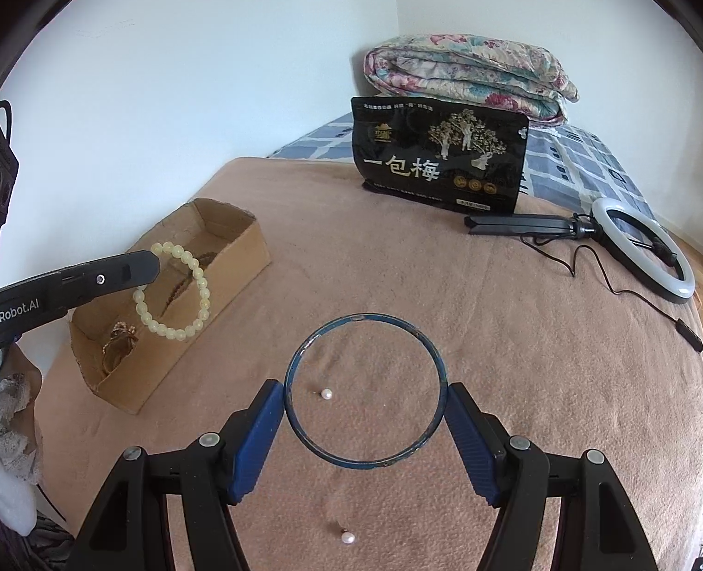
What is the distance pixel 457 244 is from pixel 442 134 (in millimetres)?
144

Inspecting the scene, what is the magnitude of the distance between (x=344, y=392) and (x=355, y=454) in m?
0.053

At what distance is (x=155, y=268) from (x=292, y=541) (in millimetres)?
203

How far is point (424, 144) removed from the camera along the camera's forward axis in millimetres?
334

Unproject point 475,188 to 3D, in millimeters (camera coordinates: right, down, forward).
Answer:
(156, -126, 325)

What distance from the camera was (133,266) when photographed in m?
0.125

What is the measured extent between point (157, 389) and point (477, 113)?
468 mm

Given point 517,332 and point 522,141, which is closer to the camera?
point 517,332

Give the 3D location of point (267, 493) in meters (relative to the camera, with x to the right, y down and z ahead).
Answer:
(-0.065, 0.153, 0.164)

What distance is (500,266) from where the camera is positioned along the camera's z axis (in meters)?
0.294

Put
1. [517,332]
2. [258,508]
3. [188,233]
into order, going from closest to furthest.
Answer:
[258,508] < [517,332] < [188,233]

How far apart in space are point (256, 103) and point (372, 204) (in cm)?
46.8

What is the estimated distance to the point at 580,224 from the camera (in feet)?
0.995

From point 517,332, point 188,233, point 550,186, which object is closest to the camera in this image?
point 517,332

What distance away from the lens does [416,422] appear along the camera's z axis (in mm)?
194

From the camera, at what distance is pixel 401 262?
1.022ft

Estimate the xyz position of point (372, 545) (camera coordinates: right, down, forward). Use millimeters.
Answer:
(12, 174, 132)

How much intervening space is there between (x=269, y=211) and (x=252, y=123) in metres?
0.359

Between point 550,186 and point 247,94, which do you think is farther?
point 247,94

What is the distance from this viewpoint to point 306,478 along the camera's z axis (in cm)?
17.2

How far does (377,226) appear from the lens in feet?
1.185

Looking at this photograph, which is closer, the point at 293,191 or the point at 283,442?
the point at 283,442

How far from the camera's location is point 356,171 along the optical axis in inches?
18.76
